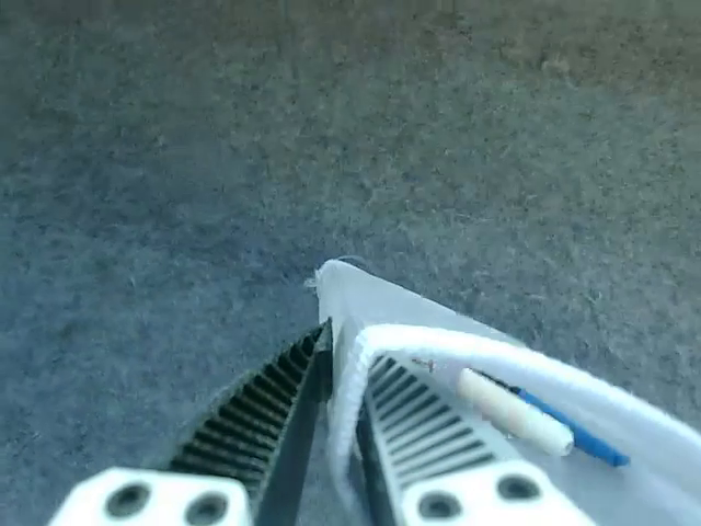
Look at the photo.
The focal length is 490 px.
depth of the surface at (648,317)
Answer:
0.354 m
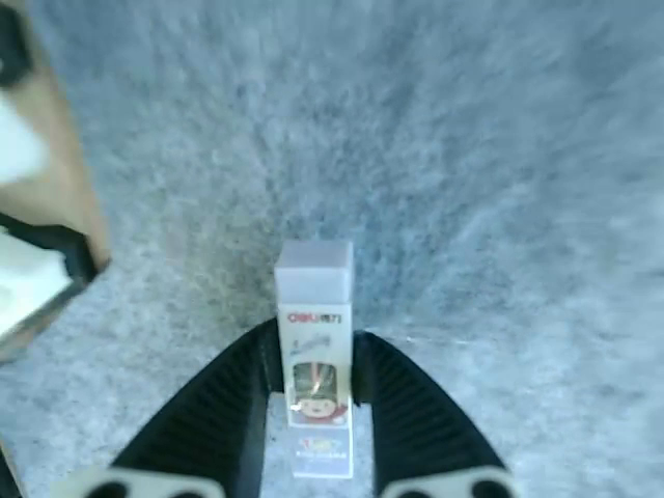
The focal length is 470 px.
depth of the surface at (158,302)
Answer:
0.135 m
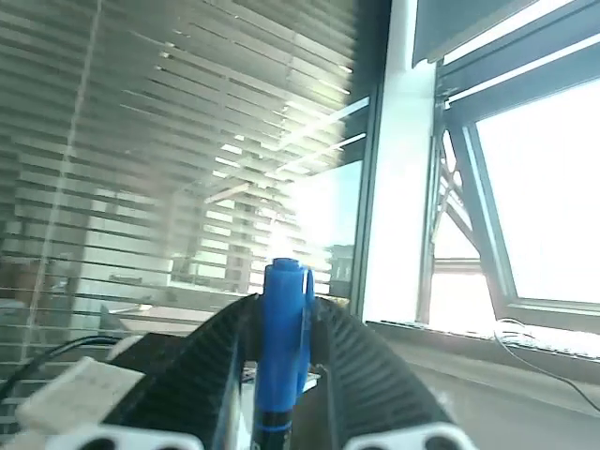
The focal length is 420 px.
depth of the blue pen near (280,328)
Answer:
0.123 m
